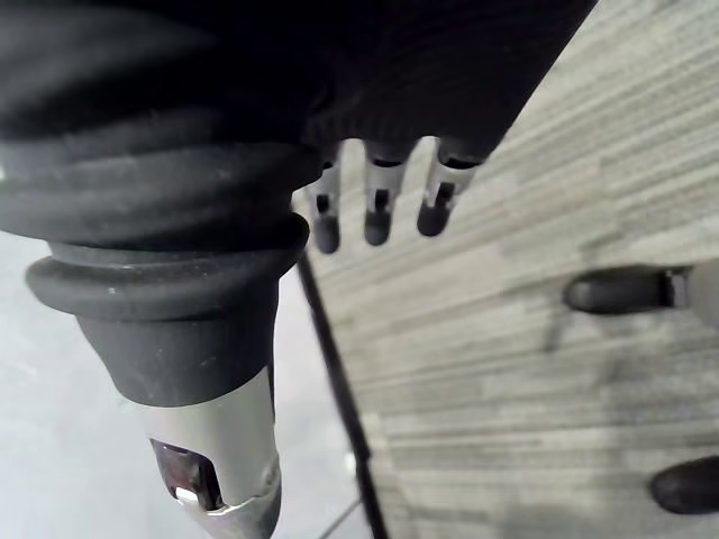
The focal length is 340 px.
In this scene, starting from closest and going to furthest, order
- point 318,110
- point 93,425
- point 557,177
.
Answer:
point 318,110 → point 93,425 → point 557,177

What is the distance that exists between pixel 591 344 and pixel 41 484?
2.297ft

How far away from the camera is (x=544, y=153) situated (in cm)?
50.9

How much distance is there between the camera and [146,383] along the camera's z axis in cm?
5.8

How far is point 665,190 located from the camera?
434 mm

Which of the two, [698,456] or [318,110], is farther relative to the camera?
[698,456]

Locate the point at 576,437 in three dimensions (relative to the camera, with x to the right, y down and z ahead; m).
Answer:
(0.337, 0.232, 0.509)

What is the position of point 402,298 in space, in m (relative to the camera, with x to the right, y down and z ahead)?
(0.099, 0.030, 0.659)

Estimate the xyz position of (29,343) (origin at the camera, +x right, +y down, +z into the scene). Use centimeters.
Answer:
(-36.5, 6.8, 37.9)

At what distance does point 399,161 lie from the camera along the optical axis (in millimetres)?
145

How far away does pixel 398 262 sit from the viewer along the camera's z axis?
2.158 ft

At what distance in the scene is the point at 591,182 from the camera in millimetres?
478

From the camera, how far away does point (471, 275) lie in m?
0.581

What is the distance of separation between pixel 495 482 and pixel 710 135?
0.586 m

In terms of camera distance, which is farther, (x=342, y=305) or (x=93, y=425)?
(x=342, y=305)

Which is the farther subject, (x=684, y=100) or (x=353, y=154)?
(x=353, y=154)

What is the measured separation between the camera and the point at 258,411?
7.1 cm

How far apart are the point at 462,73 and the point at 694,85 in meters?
0.563

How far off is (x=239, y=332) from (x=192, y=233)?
2.0cm

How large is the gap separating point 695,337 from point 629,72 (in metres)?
0.358

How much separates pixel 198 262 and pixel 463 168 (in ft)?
0.356

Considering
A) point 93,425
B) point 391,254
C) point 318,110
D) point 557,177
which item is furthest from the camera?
point 391,254

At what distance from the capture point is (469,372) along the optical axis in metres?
0.595
